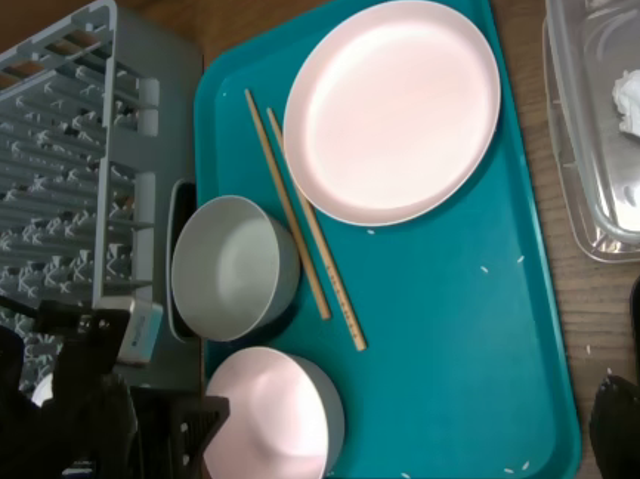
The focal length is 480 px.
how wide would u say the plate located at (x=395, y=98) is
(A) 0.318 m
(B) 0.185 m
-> B
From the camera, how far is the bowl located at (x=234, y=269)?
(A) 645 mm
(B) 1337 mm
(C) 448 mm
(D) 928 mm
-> C
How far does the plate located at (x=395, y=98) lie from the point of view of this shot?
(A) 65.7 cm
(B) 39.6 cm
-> B
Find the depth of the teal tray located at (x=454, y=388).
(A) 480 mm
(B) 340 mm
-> B
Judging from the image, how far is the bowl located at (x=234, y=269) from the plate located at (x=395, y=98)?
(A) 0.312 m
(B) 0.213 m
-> B
